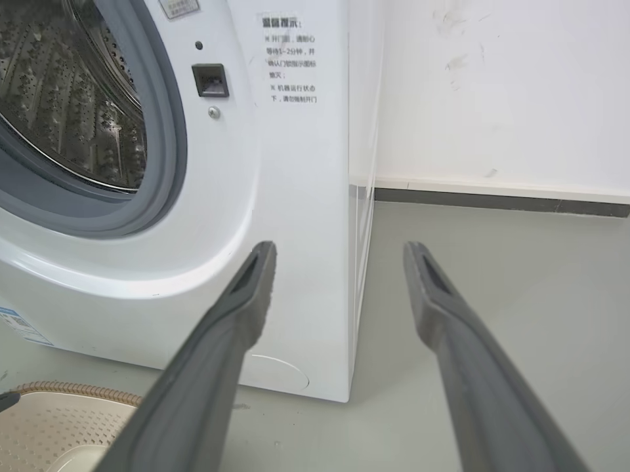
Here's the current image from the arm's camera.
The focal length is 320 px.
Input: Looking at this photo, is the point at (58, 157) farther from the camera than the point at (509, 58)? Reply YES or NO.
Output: NO.
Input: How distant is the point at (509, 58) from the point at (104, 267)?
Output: Approximately 82.2 cm.
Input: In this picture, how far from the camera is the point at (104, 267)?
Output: Approximately 41.4 cm.
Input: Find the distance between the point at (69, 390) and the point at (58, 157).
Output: Approximately 30.9 cm.
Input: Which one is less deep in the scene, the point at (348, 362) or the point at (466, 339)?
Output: The point at (466, 339).
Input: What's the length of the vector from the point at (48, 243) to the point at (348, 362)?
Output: Approximately 40.7 cm.
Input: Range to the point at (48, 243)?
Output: Approximately 40.9 cm.
